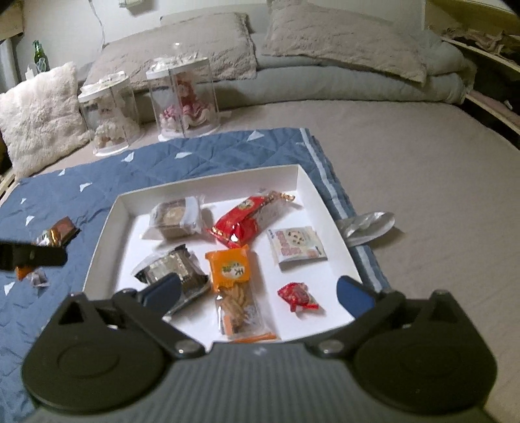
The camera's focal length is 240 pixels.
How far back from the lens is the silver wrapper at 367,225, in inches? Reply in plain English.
In camera coordinates, the silver wrapper at 367,225 has a depth of 13.2 inches.
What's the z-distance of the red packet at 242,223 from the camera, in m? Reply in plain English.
Along the camera's viewing axis, the red packet at 242,223 is 0.329 metres out.
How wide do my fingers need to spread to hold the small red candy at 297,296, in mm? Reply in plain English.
The width across the small red candy at 297,296 works out to 27 millimetres.
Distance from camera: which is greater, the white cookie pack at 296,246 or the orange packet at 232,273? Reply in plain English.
Between the white cookie pack at 296,246 and the orange packet at 232,273, the greater distance from the camera belongs to the white cookie pack.
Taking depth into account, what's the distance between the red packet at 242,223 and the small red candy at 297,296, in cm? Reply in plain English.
The real-world distance between the red packet at 242,223 and the small red candy at 297,296 is approximately 12.6 centimetres.
